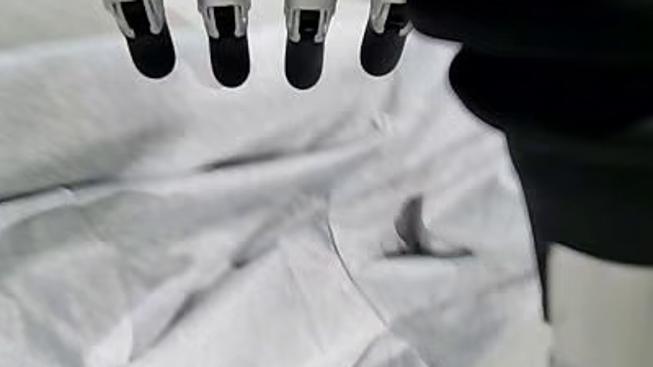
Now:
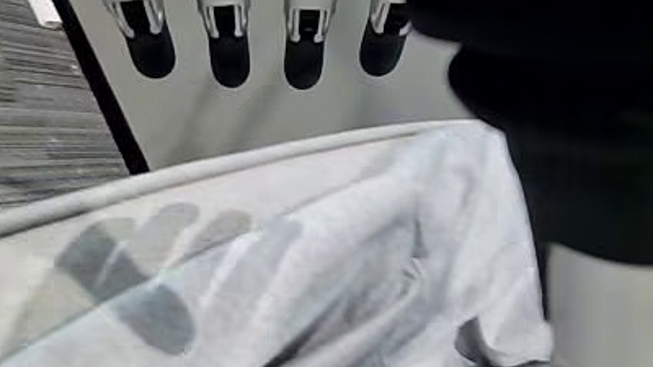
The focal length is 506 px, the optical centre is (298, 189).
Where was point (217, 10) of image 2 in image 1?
on the gripper
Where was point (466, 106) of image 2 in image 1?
on the gripper
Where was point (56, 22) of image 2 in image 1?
out of view
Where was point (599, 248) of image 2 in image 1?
on the gripper
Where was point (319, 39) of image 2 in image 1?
on the gripper
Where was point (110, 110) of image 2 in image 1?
out of view
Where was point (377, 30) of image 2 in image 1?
on the gripper
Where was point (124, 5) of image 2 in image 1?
on the gripper
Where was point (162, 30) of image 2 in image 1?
on the gripper
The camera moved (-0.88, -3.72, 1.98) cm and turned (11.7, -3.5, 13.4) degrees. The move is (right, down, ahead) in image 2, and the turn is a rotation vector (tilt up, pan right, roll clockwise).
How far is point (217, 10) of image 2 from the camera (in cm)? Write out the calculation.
Match in image 1: it moves with the camera, so can't triangulate
Depth by eye ≈ 16.9 cm
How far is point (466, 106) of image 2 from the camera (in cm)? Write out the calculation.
Match in image 1: it moves with the camera, so can't triangulate
Depth by eye ≈ 7.7 cm
